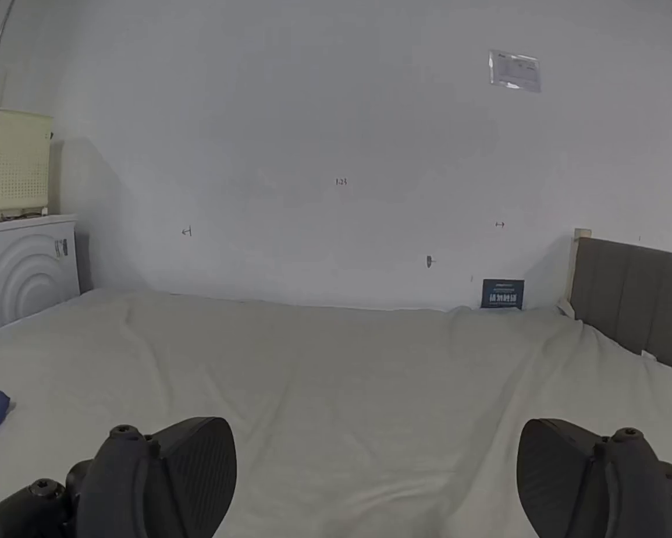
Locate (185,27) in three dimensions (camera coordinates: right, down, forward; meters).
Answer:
(-0.717, -1.085, 1.153)

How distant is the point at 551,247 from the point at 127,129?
1925mm

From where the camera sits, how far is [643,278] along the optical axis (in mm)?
639

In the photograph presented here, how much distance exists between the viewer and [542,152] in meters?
1.069

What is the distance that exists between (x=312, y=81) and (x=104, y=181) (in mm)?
1081

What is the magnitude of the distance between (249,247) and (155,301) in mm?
419

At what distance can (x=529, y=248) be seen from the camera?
1.138 metres

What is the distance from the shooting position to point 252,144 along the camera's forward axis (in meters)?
1.210

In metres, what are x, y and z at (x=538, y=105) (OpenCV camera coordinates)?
(0.785, -0.659, 1.038)

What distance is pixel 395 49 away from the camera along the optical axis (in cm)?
107.8

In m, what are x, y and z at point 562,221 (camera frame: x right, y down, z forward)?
(0.898, -0.193, 1.100)

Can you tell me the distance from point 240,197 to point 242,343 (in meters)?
0.645

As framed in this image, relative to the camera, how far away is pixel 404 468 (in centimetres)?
40.8

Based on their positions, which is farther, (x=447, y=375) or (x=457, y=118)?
(x=457, y=118)

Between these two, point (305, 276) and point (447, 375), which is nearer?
point (447, 375)

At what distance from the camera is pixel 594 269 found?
897 millimetres

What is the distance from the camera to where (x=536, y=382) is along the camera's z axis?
58.2 centimetres

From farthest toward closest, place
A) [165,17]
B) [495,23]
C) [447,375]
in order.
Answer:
[165,17], [495,23], [447,375]

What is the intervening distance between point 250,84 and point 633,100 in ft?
5.562

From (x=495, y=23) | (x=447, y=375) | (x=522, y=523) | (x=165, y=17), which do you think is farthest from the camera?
(x=165, y=17)

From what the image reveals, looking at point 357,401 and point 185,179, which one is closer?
point 357,401

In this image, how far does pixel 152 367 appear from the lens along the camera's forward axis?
651mm

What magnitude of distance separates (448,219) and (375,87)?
0.570 m
